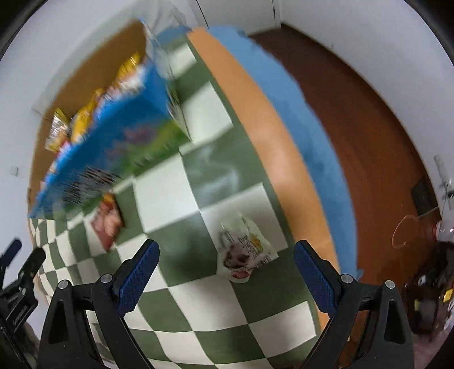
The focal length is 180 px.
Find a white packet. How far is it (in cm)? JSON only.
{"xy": [244, 253], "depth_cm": 17.8}
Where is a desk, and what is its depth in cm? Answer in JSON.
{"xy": [216, 315], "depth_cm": 18.8}
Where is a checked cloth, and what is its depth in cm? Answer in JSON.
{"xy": [199, 298], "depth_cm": 19.4}
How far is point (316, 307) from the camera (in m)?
0.168
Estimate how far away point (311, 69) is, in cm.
104.6
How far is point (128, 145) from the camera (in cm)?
17.0
